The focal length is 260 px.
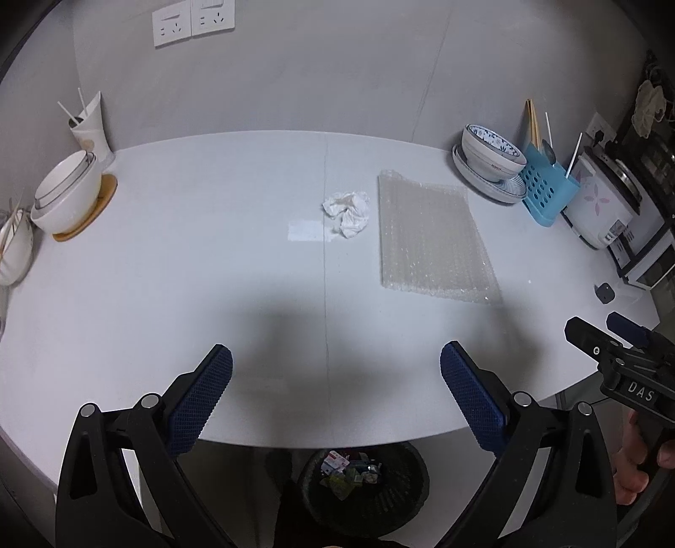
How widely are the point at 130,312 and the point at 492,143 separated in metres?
0.74

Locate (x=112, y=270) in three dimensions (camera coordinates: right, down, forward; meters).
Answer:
(-0.312, -0.009, 0.265)

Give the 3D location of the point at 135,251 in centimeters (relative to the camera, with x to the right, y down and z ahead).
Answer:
(-28.1, -3.6, 28.7)

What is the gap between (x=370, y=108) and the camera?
44.3cm

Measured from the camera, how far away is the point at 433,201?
0.40 meters

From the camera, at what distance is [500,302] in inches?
12.31

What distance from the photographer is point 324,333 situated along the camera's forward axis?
26.4cm

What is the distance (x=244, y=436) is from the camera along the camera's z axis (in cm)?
19.9

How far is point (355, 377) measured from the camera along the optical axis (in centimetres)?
24.4

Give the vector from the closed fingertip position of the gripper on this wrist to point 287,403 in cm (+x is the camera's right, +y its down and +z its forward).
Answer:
(-4.4, 8.5, 9.2)

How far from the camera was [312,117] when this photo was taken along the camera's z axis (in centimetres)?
45.7

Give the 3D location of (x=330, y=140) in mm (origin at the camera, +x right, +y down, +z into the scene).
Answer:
(-10, -273, 471)

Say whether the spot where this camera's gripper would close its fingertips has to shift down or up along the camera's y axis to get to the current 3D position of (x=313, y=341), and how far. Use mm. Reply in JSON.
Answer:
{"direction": "down", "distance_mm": 31}

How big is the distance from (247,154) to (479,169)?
452 millimetres

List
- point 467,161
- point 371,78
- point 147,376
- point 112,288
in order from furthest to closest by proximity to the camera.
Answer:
point 467,161, point 371,78, point 112,288, point 147,376

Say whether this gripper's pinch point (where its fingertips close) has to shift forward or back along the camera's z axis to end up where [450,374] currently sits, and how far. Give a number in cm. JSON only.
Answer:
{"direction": "back", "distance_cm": 3.4}

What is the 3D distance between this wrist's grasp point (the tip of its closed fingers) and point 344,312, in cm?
15.0

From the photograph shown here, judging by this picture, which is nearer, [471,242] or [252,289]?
[252,289]

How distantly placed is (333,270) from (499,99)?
53.3 centimetres

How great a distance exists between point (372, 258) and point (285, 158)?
248 millimetres

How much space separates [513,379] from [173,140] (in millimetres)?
759

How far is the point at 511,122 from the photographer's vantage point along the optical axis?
425mm

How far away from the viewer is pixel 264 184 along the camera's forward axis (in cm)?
37.8

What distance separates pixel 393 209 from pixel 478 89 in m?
0.36

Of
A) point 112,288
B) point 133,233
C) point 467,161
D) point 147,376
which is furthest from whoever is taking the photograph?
point 467,161

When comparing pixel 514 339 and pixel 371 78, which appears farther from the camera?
pixel 371 78

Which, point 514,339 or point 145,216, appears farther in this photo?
point 145,216
